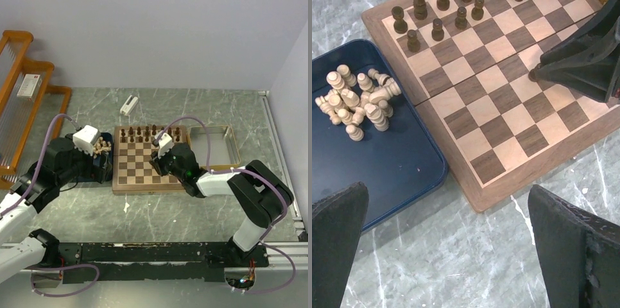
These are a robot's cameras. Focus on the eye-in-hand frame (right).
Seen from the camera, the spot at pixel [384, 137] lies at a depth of 33.7 centimeters.
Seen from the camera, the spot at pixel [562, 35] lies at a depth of 36.1 centimeters.
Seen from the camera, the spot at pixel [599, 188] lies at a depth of 34.9 centimeters.
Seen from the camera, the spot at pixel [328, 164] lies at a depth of 32.5 centimeters.
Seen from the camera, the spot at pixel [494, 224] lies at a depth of 32.9 centimeters.
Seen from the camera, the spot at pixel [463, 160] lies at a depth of 31.6 centimeters.
